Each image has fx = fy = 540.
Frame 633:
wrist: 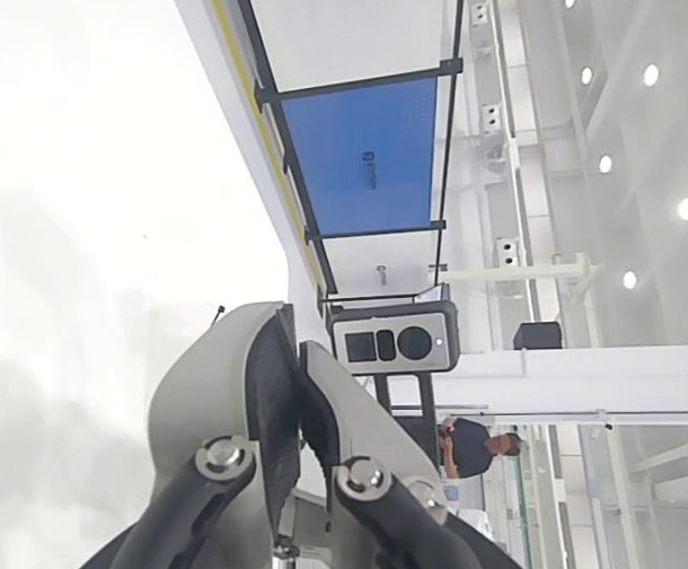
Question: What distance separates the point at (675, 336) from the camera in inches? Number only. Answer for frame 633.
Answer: 158.4

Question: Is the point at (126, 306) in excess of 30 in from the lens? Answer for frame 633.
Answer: no

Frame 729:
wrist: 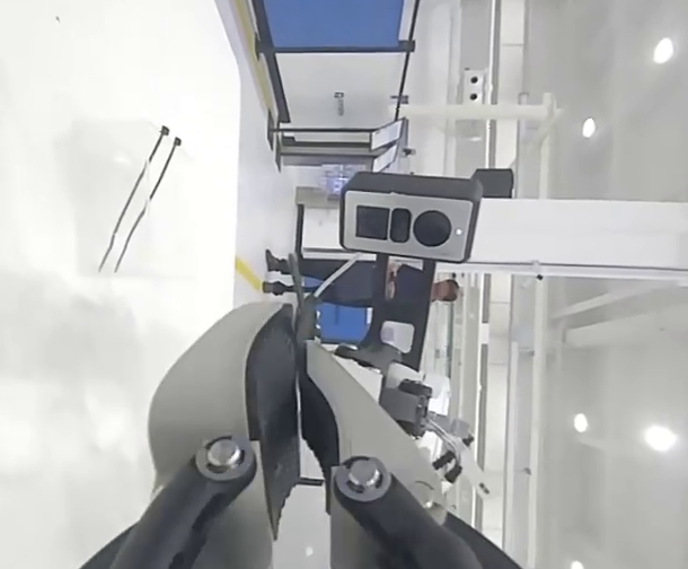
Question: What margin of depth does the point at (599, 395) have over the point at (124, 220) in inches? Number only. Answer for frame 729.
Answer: 150.7

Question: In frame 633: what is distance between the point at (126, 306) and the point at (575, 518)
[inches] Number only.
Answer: 195.2

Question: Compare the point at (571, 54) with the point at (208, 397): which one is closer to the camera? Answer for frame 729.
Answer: point at (208, 397)

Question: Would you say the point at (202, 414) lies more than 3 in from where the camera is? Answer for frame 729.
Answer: yes

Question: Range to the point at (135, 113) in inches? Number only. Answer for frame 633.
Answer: 14.4

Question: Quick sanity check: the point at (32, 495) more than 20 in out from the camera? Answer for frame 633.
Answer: no

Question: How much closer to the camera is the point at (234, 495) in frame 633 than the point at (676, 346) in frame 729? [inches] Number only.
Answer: 141.0

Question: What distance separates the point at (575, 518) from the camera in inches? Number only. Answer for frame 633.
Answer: 171.1

